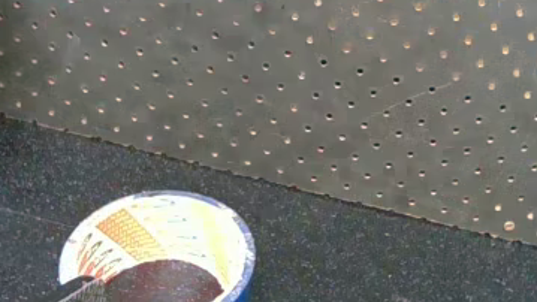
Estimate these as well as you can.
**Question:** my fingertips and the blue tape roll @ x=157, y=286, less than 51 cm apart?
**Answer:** Yes.

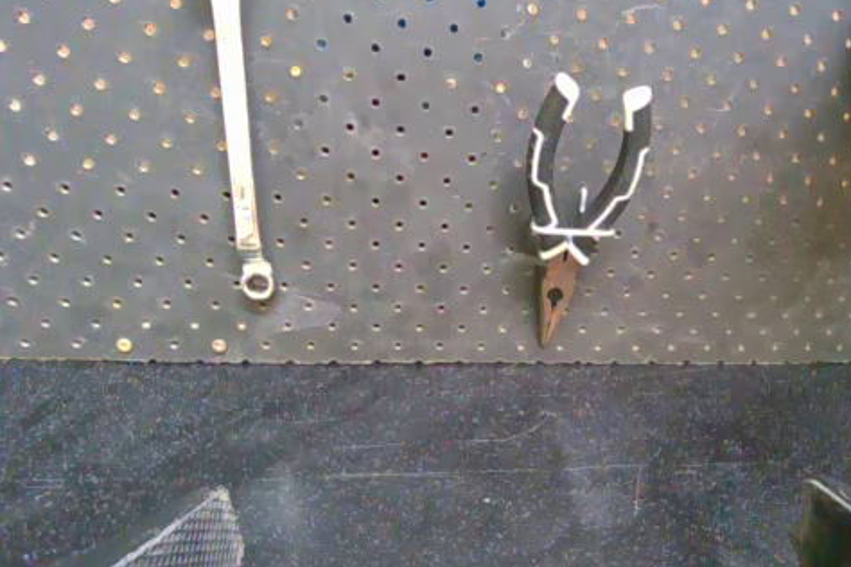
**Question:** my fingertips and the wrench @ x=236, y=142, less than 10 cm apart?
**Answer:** No.

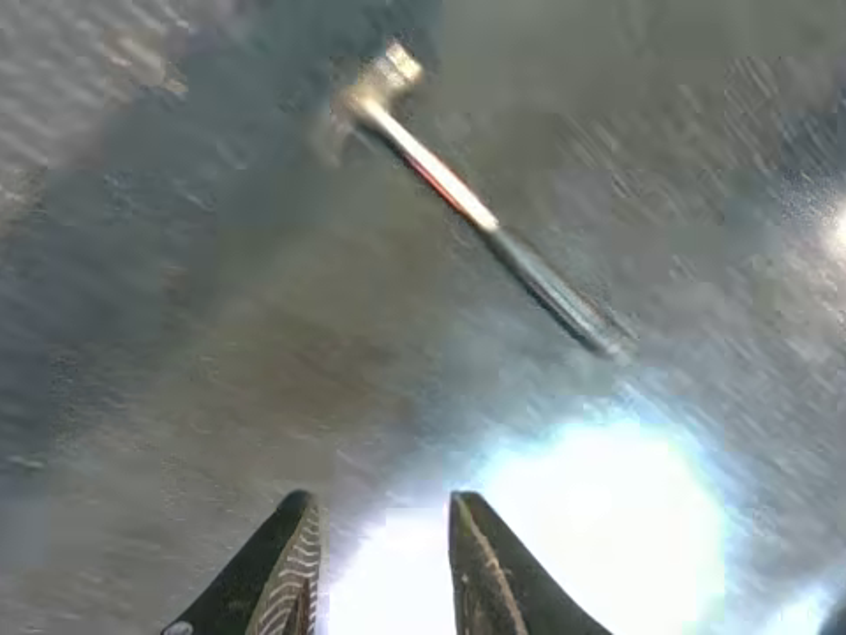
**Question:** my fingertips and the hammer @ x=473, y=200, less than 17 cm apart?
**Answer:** No.

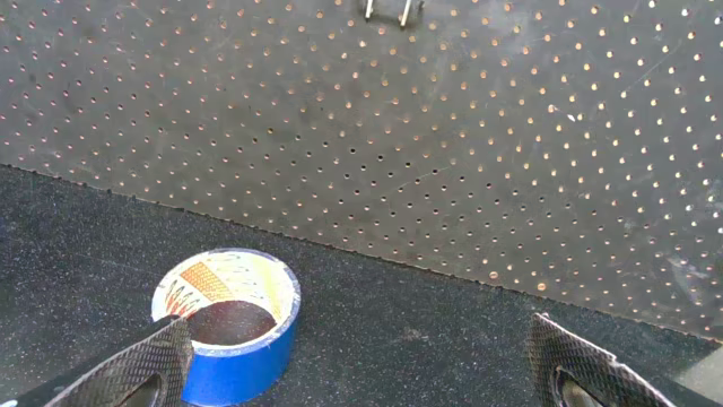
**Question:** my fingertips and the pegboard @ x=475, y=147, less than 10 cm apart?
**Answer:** No.

